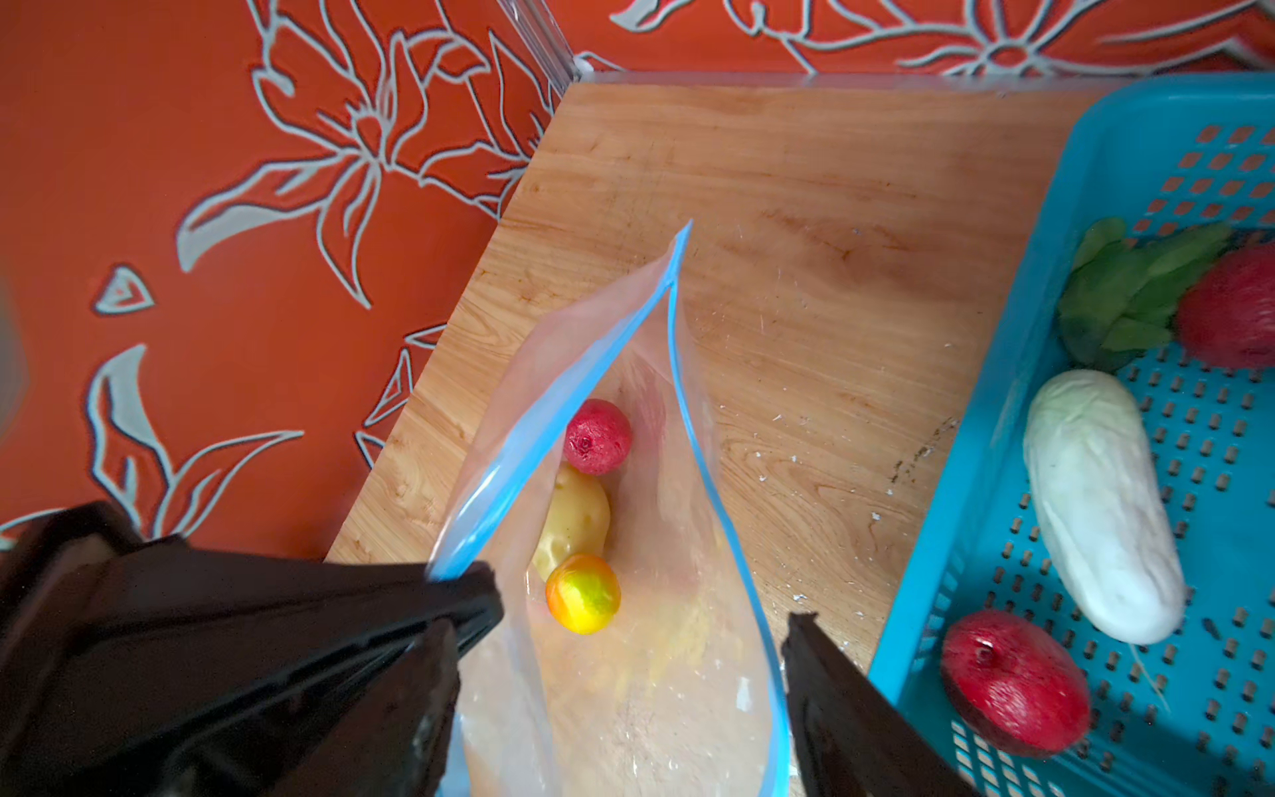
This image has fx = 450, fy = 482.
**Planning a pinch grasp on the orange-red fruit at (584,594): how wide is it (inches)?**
2.0 inches

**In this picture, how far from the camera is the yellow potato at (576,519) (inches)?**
14.4 inches

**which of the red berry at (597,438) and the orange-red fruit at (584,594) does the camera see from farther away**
the red berry

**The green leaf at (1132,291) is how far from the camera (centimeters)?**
25.6 centimeters

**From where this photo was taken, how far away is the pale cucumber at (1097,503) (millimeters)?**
227 millimeters

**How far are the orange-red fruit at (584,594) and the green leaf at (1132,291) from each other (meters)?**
0.372 meters

